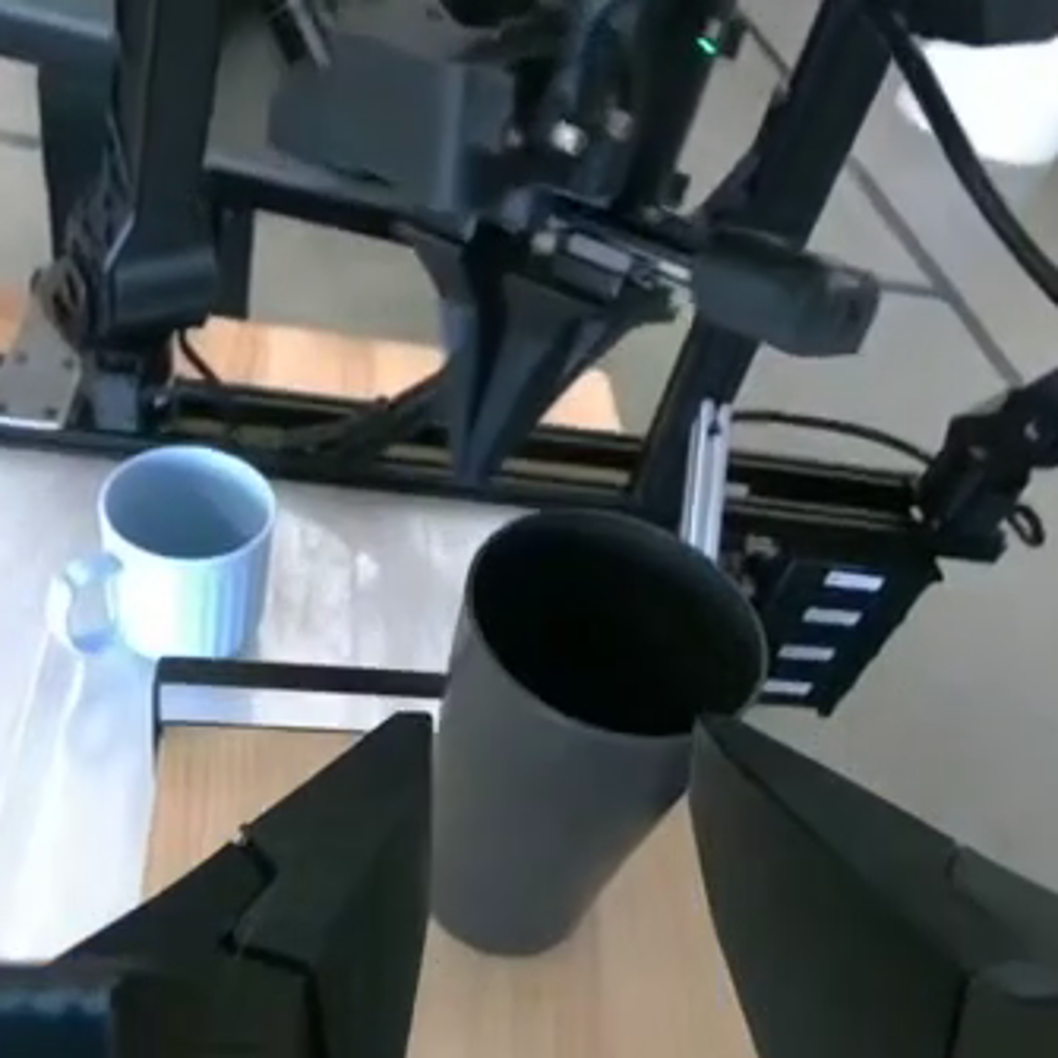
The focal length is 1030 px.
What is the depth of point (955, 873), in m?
0.07
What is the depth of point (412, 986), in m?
0.09
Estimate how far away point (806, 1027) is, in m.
0.08
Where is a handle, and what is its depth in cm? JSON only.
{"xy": [90, 573], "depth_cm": 53.1}
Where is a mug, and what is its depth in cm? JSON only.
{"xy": [172, 573], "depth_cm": 50.0}
